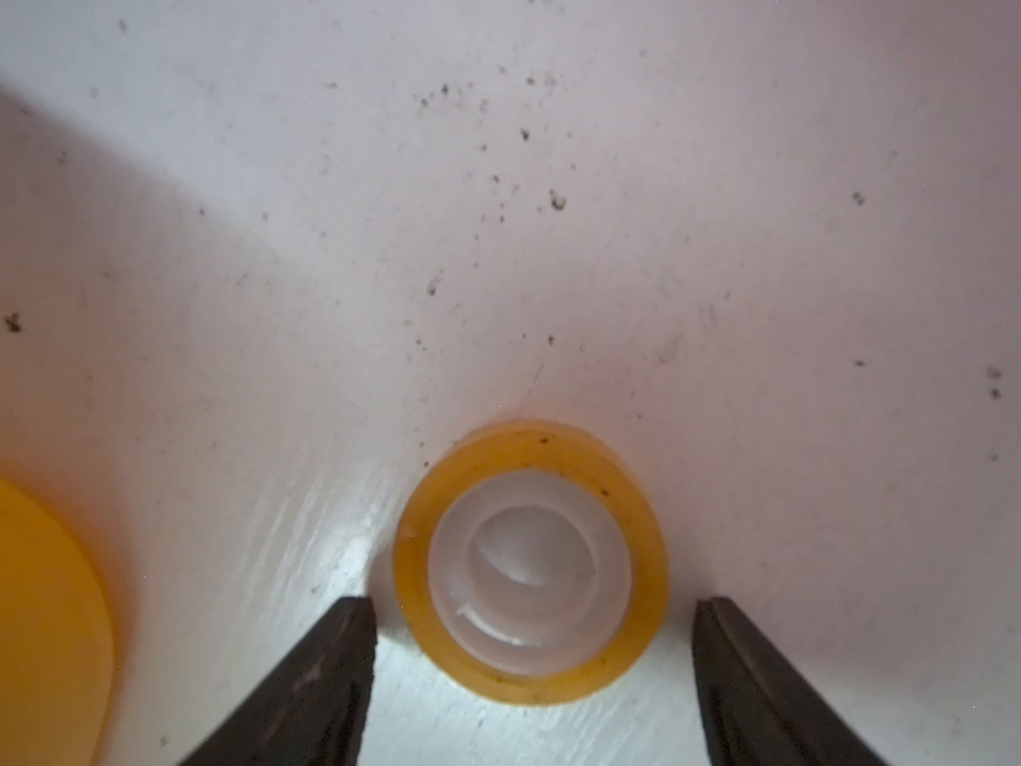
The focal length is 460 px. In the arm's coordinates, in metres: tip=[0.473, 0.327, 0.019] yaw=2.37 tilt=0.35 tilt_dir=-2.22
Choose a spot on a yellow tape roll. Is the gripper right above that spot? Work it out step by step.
Yellow tape roll: pixel (529, 559)
Spot straight below the gripper: (551, 617)
Gap right in the image: about -0.005 m
Gap up in the image: about 0.012 m
Image right, in the arm's axes = (cos(yaw), sin(yaw)) = (cos(2.37), sin(2.37)) = (-0.717, 0.697)
Image up, in the arm's axes = (-sin(yaw), cos(yaw)) = (-0.697, -0.717)
Move = gap right * image right + gap up * image up = -0.005 * (-0.717, 0.697) + 0.012 * (-0.697, -0.717) = (-0.005, -0.012) m
Target = tip + move = (0.473, 0.327) + (-0.005, -0.012) = (0.468, 0.315) m
Distance to move = sqrt((-0.005)^2 + (-0.012)^2) = 0.013 m
Lined up (within 0.02 m)? 0.013 < 0.02, so yes
